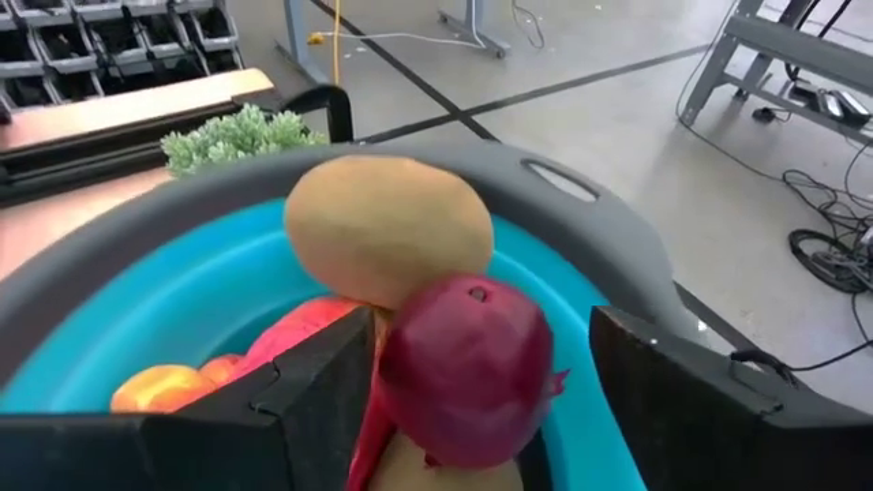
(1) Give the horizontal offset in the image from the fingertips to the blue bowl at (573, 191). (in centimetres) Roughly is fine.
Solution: Around 4 cm right.
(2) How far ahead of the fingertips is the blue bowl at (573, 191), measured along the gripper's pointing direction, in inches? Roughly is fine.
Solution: 3 in from the fingertips.
